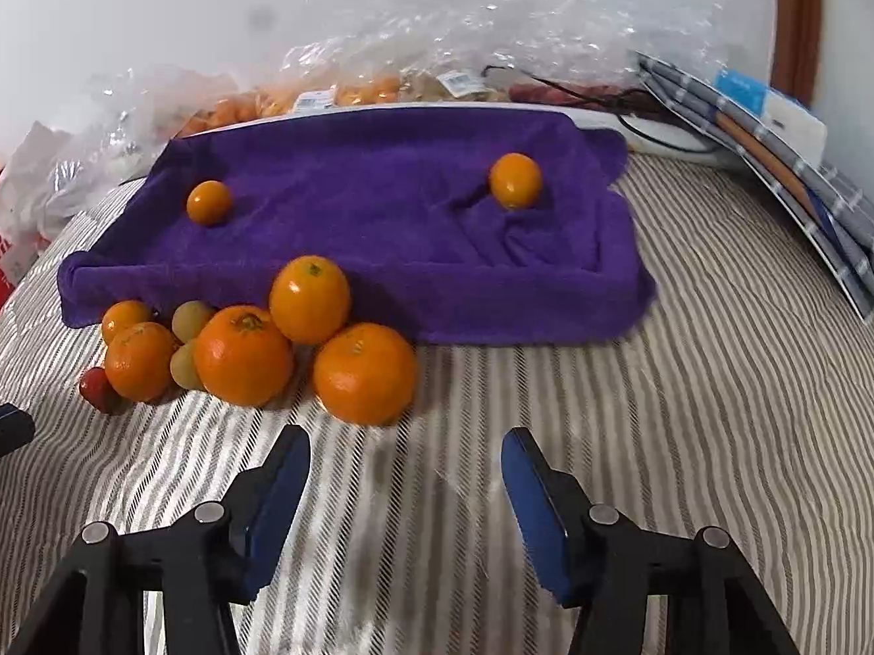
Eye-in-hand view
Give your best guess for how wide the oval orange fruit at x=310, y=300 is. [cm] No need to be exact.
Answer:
3 cm
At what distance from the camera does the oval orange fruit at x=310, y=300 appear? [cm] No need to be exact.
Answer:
14 cm
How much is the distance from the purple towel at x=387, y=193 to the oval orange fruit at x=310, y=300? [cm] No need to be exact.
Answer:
15 cm
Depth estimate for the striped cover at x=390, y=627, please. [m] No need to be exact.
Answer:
0.11 m
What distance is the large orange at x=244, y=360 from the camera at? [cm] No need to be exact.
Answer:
15 cm
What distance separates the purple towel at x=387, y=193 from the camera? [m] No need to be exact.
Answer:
0.26 m
